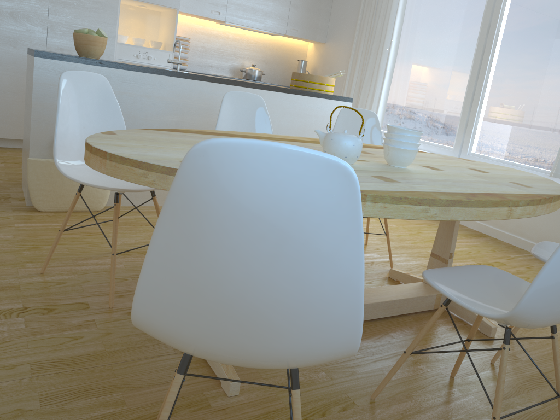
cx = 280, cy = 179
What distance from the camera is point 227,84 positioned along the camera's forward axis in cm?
347

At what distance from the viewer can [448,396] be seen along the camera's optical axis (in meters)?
1.71

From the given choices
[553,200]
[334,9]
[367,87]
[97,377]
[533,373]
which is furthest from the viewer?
[334,9]

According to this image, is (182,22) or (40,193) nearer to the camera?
(40,193)

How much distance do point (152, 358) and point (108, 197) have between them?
5.55 ft

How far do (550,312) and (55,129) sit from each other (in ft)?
6.22

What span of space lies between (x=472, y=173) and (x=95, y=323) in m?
1.67

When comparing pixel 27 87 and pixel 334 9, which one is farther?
pixel 334 9

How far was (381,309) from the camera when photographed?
7.22ft

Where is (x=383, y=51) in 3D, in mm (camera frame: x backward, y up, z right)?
(-5111, 1349, 1094)

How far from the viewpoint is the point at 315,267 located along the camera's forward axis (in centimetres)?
80

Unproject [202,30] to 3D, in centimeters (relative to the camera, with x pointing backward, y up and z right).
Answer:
(-571, 176, -92)

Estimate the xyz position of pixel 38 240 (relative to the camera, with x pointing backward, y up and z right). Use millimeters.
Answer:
(-2510, -316, -1255)

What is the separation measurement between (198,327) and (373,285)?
1889 millimetres

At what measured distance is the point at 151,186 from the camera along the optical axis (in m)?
1.30

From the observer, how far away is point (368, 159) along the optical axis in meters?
2.03

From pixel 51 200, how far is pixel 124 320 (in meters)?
1.38

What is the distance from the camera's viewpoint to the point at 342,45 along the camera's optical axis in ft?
19.2

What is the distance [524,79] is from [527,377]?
2.79 metres

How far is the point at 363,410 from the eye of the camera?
5.13 ft

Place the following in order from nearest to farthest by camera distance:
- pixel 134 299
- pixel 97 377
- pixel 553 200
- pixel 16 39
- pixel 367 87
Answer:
pixel 134 299 < pixel 97 377 < pixel 553 200 < pixel 16 39 < pixel 367 87

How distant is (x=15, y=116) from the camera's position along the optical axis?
14.6 ft

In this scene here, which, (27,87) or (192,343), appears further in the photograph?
(27,87)
